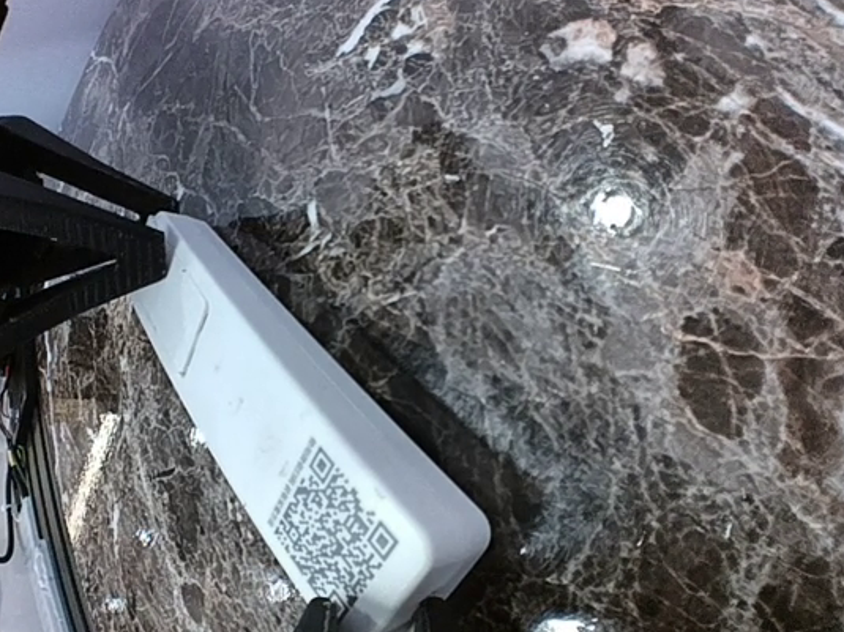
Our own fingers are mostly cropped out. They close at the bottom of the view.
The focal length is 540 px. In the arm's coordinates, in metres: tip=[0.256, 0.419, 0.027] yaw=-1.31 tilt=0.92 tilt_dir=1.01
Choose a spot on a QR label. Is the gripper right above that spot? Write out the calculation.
QR label: pixel (336, 541)
Where the gripper would land: (378, 620)
Error right in the image ≈ -0.005 m
Error up in the image ≈ 0.016 m
Image right, in the arm's axes = (cos(yaw), sin(yaw)) = (cos(-1.31), sin(-1.31)) = (0.258, -0.966)
Image up, in the arm's axes = (-sin(yaw), cos(yaw)) = (0.966, 0.258)
Move = error right × image right + error up × image up = -0.005 × (0.258, -0.966) + 0.016 × (0.966, 0.258) = (0.014, 0.009) m
Target = tip + move = (0.256, 0.419) + (0.014, 0.009) = (0.270, 0.428) m
Distance to move = √(0.014² + 0.009²) = 0.017 m
Lined up (within 0.02 m)? 0.017 < 0.02, so yes
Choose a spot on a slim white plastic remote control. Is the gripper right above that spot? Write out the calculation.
Slim white plastic remote control: pixel (368, 527)
Where the gripper would land: (378, 620)
Error right in the image ≈ 0.003 m
Error up in the image ≈ 0.020 m
Image right, in the arm's axes = (cos(yaw), sin(yaw)) = (cos(-1.31), sin(-1.31)) = (0.258, -0.966)
Image up, in the arm's axes = (-sin(yaw), cos(yaw)) = (0.966, 0.258)
Move = error right × image right + error up × image up = 0.003 × (0.258, -0.966) + 0.020 × (0.966, 0.258) = (0.020, 0.002) m
Target = tip + move = (0.256, 0.419) + (0.020, 0.002) = (0.276, 0.421) m
Distance to move = √(0.020² + 0.002²) = 0.02010 m
Lined up (within 0.02 m)? 0.02010 ≥ 0.02, so no
